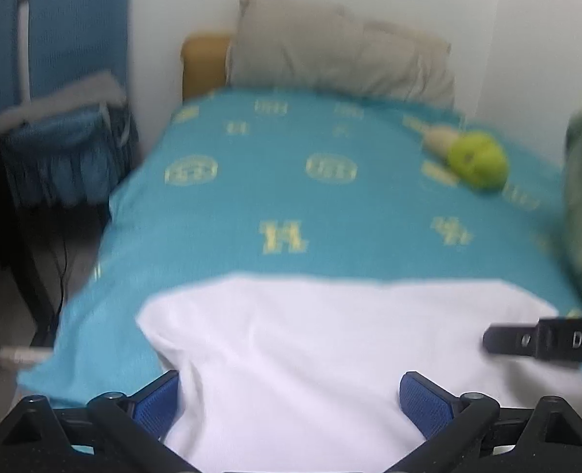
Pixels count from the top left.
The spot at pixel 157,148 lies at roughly 59.5 cm from the camera.
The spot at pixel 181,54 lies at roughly 95.6 cm from the camera.
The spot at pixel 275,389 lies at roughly 15.6 cm from the camera.
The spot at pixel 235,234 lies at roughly 35.4 cm from the camera.
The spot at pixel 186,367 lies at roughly 15.7 cm from the camera.
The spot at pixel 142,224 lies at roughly 37.2 cm from the camera.
